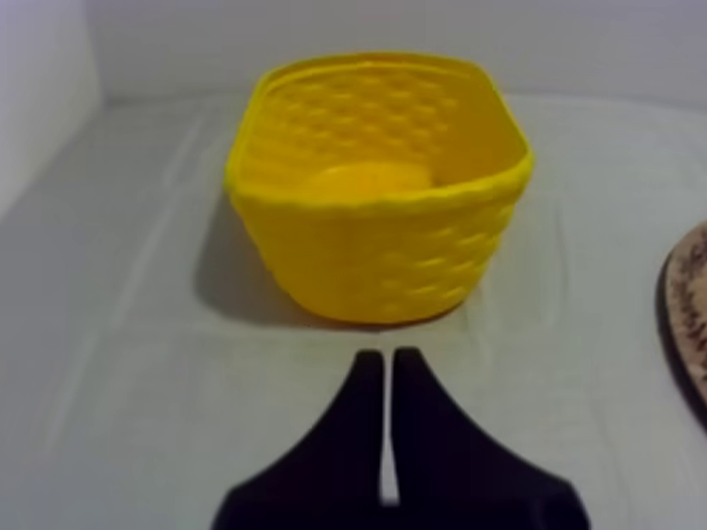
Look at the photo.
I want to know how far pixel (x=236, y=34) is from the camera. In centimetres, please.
62.5
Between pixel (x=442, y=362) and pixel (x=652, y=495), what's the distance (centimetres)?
16.4
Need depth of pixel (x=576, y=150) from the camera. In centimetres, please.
55.6
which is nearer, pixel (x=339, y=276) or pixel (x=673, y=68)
pixel (x=339, y=276)
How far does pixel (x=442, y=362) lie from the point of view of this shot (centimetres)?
35.6
